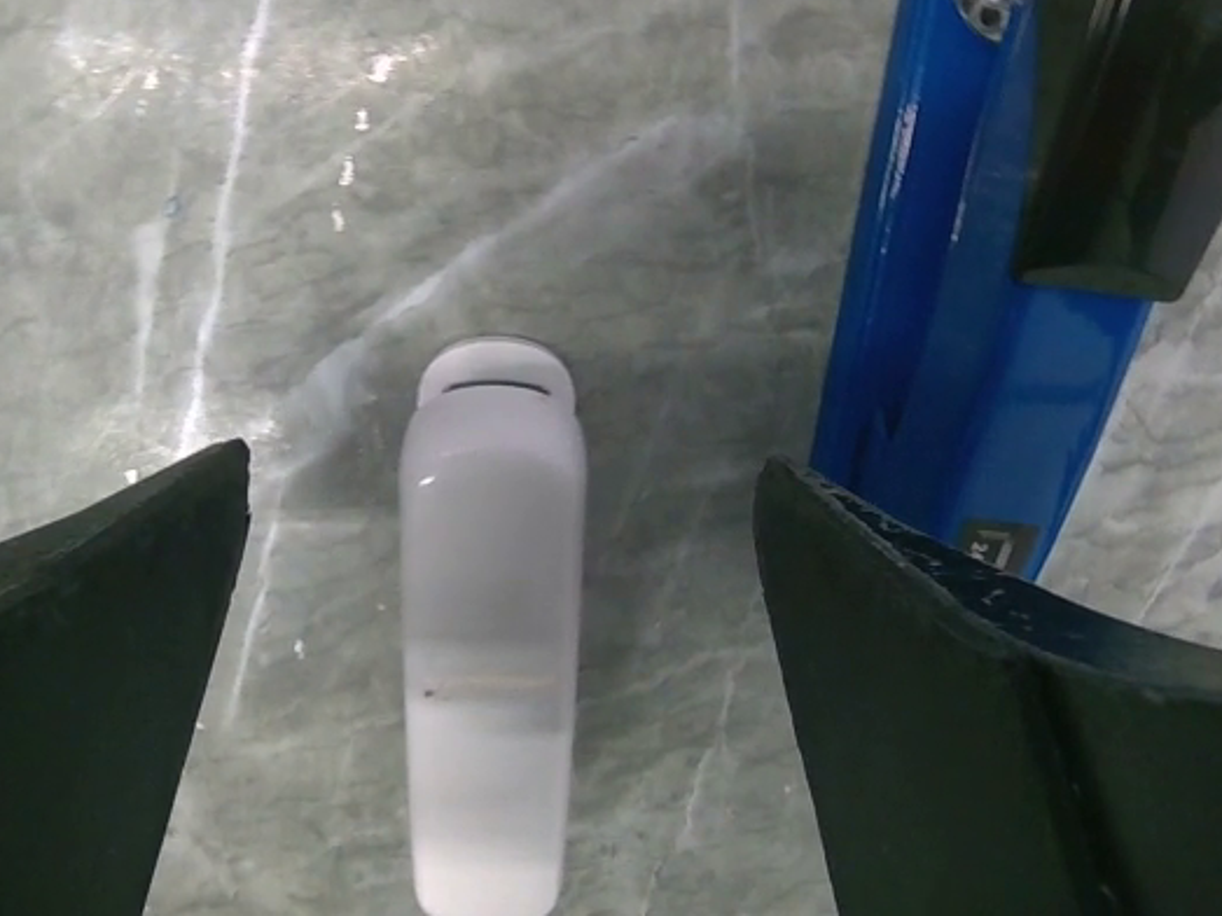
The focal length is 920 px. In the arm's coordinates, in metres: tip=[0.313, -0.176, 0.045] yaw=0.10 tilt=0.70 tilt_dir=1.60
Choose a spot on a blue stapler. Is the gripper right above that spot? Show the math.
Blue stapler: at (1085, 68)
Going straight down, the gripper lands at: (498, 469)
Offset right in the picture ≈ 0.076 m
Offset up in the picture ≈ 0.062 m
Picture right, in the arm's axes = (cos(yaw), sin(yaw)) = (cos(0.10), sin(0.10)) = (0.995, 0.100)
Picture up, in the arm's axes = (-sin(yaw), cos(yaw)) = (-0.100, 0.995)
Move = offset right × picture right + offset up × picture up = 0.076 × (0.995, 0.100) + 0.062 × (-0.100, 0.995) = (0.069, 0.069) m
Target = tip + move = (0.313, -0.176) + (0.069, 0.069) = (0.382, -0.107) m
Distance to move = √(0.069² + 0.069²) = 0.098 m
Lined up (within 0.02 m)? 0.098 ≥ 0.02, so no
